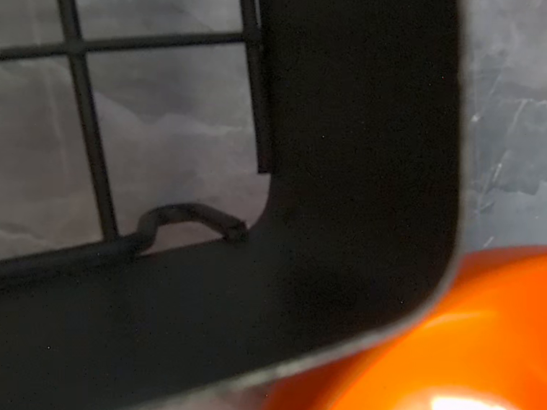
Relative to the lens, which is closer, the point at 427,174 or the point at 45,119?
the point at 427,174

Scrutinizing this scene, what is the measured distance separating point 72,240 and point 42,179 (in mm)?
14

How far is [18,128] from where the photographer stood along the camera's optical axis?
9.9cm

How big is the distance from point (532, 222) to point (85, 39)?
145mm

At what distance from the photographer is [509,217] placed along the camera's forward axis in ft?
0.53

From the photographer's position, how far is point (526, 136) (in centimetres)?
16.0

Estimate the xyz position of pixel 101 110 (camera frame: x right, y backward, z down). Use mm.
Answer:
(-39, -106, -20)

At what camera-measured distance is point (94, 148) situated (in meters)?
0.11

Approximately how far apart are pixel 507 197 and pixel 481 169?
0.045ft

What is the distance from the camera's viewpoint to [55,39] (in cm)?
10.1

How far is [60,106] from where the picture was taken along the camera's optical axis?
0.336 feet

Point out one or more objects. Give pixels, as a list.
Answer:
- black dish rack (358, 28)

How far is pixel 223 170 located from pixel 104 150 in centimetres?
2.8

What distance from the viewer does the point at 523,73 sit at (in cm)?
15.7

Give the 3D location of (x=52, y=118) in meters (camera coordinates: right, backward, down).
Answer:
(-0.048, -0.102, -0.017)

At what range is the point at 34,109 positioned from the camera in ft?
0.33
